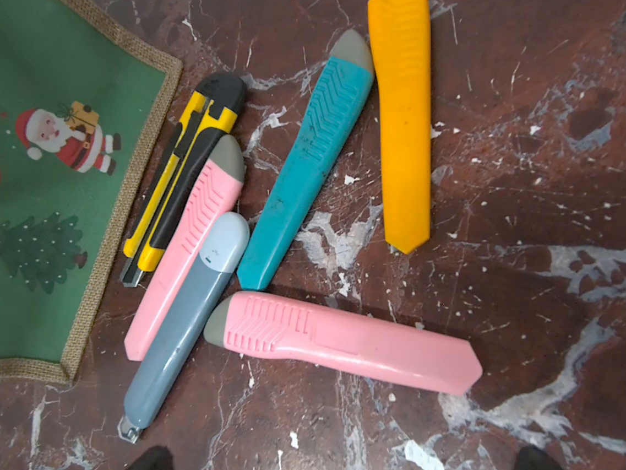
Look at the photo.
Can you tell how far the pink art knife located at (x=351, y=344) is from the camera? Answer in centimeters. 18.9 centimeters.
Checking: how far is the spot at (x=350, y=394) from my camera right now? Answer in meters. 0.196 meters.
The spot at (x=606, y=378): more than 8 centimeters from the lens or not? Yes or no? Yes.
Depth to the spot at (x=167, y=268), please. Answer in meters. 0.260 meters.
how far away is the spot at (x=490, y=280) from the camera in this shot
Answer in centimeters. 17.5 centimeters.
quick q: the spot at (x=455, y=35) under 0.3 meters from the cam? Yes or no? Yes.
